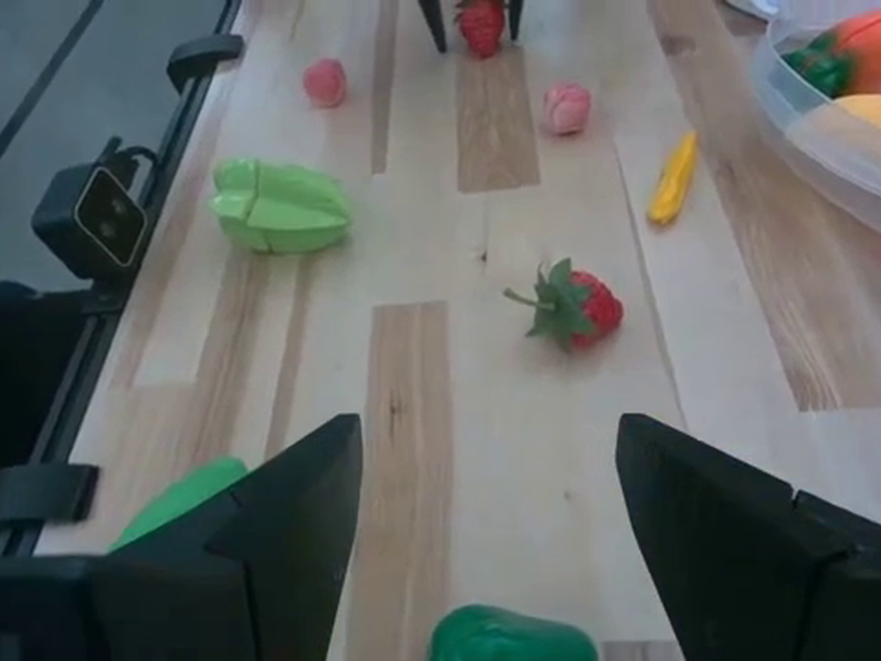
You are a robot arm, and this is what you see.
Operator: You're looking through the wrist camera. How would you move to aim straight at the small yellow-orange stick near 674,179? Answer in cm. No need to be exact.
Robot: 11 cm to the right and 3 cm up in the tool frame.
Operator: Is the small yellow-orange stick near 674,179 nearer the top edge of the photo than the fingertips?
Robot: Yes.
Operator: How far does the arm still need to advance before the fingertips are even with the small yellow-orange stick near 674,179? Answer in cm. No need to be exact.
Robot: 22 cm forward.
